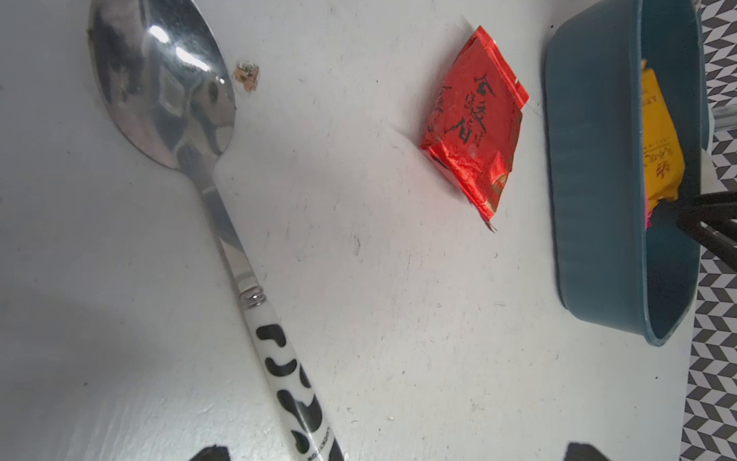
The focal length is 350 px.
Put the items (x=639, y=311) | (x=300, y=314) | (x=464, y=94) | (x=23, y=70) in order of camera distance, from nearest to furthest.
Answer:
(x=23, y=70)
(x=300, y=314)
(x=464, y=94)
(x=639, y=311)

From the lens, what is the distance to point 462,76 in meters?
0.195

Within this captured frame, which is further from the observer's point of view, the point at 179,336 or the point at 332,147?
the point at 332,147

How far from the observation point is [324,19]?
0.153m

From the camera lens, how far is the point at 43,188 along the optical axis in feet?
0.308

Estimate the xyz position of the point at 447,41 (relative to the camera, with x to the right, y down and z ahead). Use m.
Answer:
(0.045, -0.101, 0.206)

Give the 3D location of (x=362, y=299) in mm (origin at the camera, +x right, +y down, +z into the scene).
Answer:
(-3, 31, 166)

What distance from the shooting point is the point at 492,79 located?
0.671 feet

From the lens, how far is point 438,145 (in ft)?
0.586

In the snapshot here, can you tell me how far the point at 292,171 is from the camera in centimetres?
14.3

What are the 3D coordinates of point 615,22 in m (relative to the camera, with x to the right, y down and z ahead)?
(0.161, -0.127, 0.235)

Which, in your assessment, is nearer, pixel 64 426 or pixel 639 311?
pixel 64 426

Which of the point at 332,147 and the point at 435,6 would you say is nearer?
the point at 332,147

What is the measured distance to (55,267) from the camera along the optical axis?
3.74 inches

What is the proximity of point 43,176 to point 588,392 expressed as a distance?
0.429 metres

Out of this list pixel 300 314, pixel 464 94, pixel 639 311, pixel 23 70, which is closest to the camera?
pixel 23 70

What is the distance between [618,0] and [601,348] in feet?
0.981

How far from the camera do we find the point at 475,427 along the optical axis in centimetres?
22.8

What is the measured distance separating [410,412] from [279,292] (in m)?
0.102

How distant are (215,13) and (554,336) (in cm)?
31.6

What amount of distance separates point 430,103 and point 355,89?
5.3 centimetres

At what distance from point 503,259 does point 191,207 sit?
0.666 ft

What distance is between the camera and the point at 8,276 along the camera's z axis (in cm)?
8.9
